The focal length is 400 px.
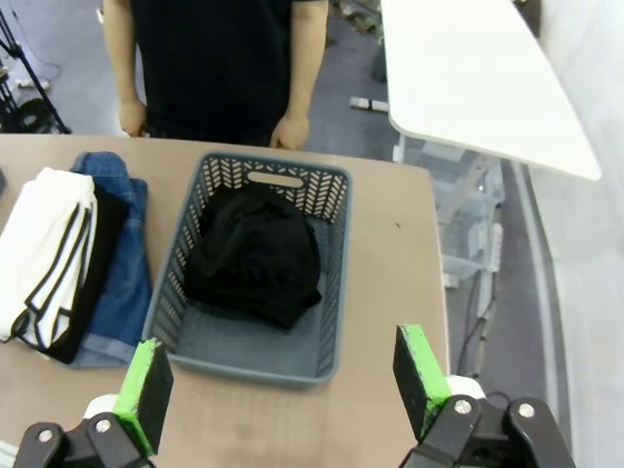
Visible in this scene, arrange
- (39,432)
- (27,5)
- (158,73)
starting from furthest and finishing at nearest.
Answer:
(27,5)
(158,73)
(39,432)

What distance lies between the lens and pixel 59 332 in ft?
1.51

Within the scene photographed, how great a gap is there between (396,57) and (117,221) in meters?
0.80

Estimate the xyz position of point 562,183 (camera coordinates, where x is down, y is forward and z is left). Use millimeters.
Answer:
(-243, 1690, -1209)

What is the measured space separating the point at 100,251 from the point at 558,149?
101.9 centimetres

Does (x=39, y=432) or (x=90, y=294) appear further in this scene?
(x=90, y=294)

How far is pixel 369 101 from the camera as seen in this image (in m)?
2.12

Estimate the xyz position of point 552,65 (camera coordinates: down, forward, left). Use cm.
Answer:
(-90.1, 176.4, -128.5)

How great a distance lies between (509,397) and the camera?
1.42 m

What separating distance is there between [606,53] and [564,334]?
125.6cm

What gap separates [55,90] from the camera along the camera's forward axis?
6.589 feet

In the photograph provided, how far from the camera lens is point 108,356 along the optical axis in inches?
19.59

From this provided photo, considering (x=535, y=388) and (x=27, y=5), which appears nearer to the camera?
(x=535, y=388)

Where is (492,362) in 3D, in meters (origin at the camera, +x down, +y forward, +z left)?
(0.525, 1.494, -0.741)

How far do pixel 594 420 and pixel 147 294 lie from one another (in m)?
1.60

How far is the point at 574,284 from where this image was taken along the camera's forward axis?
4.945 ft

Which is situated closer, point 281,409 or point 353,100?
point 281,409

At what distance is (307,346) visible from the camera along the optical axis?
56.0cm

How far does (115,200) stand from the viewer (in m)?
0.58

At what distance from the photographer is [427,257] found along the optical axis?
2.168 feet

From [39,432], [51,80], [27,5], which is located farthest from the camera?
[27,5]

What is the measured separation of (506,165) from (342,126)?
957mm

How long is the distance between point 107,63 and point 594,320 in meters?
2.92
